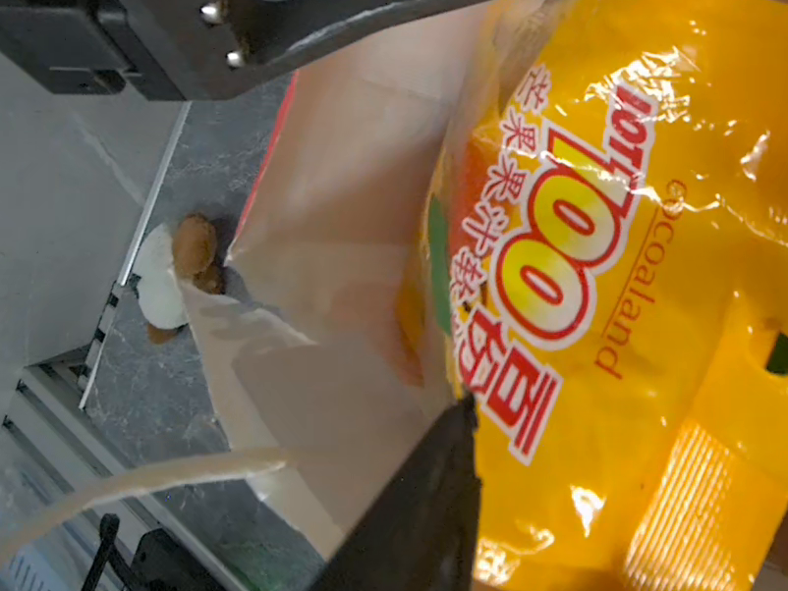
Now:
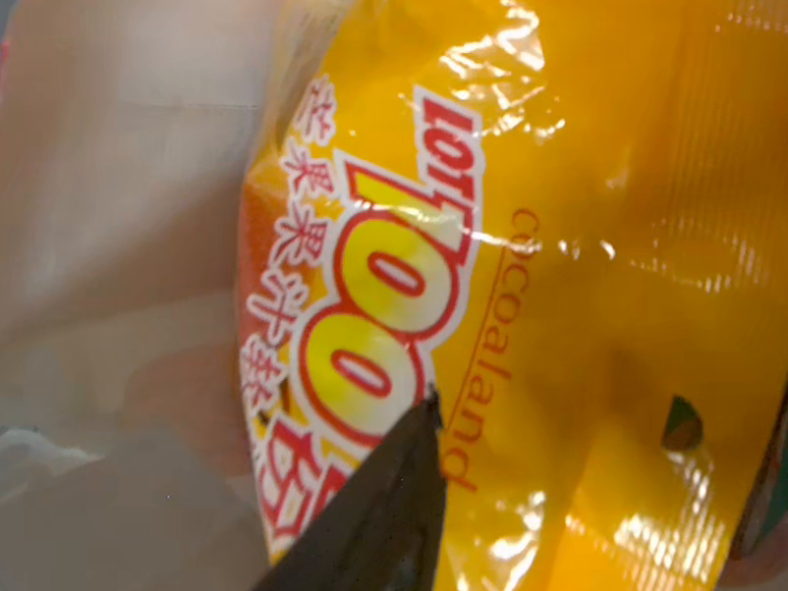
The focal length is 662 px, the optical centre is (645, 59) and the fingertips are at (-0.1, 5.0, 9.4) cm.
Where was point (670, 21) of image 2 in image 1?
out of view
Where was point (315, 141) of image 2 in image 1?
[530, 110]
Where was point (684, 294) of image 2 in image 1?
out of view
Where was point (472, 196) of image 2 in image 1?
[639, 165]
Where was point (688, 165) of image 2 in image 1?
out of view
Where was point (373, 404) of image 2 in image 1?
[548, 308]
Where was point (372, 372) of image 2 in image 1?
[550, 286]
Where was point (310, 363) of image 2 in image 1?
[505, 273]
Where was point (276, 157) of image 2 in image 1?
[497, 120]
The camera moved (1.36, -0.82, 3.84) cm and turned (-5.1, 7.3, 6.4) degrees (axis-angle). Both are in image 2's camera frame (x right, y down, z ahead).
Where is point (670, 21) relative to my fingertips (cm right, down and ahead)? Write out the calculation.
In image 1: out of view, so can't triangulate
Estimated depth ≈ 10.5 cm
Right of the camera = (x − centre x) × depth / focal length = (670 − 645) × 10.5 / 662 = 0.4 cm
Down from the camera = (y − centre y) × depth / focal length = (21 − 59) × 10.5 / 662 = -0.6 cm
Offset = (right, down, depth) − fingertips = (0.4, -0.6, 10.5) − (-0.1, 5.0, 9.4) = (0.5, -5.6, 1.1) cm
Would closing now pinch that exact spot? no
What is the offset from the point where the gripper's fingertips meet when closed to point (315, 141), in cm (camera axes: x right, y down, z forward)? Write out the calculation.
In image 1: (530, 110)
Lens distortion: small
Without the rotation = (530, 110) rotated by (5.1, -7.3, -6.4) degrees = (445, 69)
Parallax in x = 445 − 315 = 130 px
Pixels from centre = 445 − 645 = -200 px
Depth = (focal length × move right − pixels from centre × move ahead) / parallax = (662 × 1.36 − (-200) × 3.84) / 130 = (900.32 − (-768)) / 130 = 1668.32 / 130 = 12.8 cm
Right of the camera = (x − centre x) × depth / focal length = (315 − 645) × 12.8 / 662 = -6.4 cm
Down from the camera = (y − centre y) × depth / focal length = (141 − 59) × 12.8 / 662 = 1.6 cm
Offset = (right, down, depth) − fingertips = (-6.4, 1.6, 12.8) − (-0.1, 5.0, 9.4) = (-6.3, -3.4, 3.4) cm
Would closing now pinch that exact spot? no
